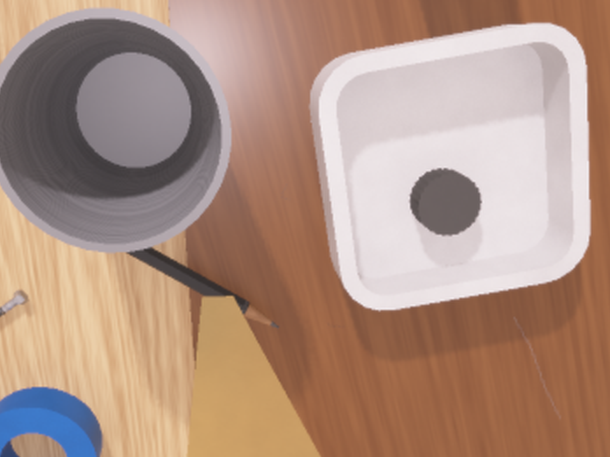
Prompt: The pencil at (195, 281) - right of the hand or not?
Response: yes

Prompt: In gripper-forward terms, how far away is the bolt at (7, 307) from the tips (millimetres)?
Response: 145

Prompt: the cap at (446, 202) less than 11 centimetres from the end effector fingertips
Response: no

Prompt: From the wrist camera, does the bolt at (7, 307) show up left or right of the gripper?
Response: left

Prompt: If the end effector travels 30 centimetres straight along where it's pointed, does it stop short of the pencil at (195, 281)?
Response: no

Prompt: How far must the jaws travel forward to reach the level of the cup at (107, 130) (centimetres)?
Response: 15.0

